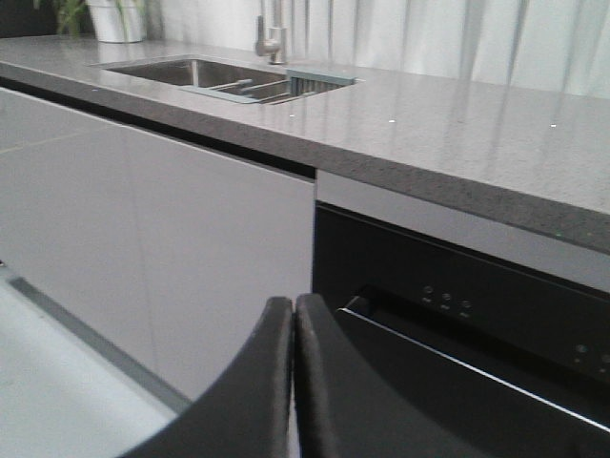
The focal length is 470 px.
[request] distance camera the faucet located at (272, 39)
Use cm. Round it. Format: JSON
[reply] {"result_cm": 124}
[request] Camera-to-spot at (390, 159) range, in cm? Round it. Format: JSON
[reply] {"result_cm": 60}
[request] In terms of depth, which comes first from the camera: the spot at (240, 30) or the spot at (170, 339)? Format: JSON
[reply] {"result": "spot at (170, 339)"}
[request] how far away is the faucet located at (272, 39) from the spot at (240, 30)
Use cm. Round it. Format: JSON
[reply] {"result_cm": 32}
